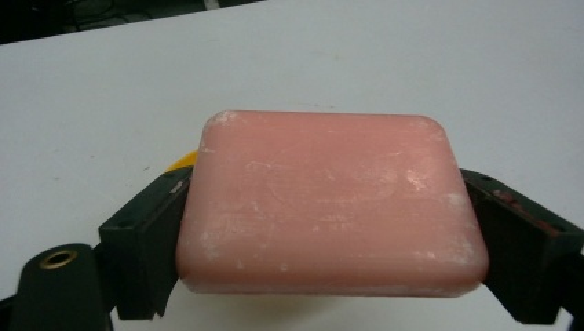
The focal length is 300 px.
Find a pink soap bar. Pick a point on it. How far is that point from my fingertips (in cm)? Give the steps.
Where the fingertips would meet: pixel (317, 185), depth ≈ 11.4 cm
Pink soap bar: pixel (329, 211), depth ≈ 7.3 cm
Forward = object depth − fingertip depth = 7.3 − 11.4 = -4.1 cm
Right of the fingertips ≈ 0.0 cm
Down from the fingertips ≈ 0.4 cm
Total distance = √(forward² + right² + down²) = √((-4.1)² + 0.0² + 0.4²) = 4.1 cm
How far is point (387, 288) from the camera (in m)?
0.068
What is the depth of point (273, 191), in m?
0.075
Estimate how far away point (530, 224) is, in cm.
6.4
